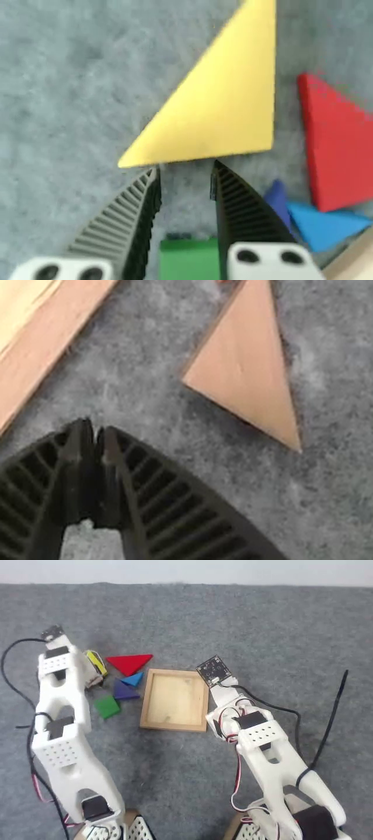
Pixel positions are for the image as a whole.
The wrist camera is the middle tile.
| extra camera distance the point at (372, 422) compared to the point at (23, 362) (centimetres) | 2.4 |
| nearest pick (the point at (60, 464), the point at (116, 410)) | point at (60, 464) |
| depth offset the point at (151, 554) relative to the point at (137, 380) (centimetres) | -6.0 |
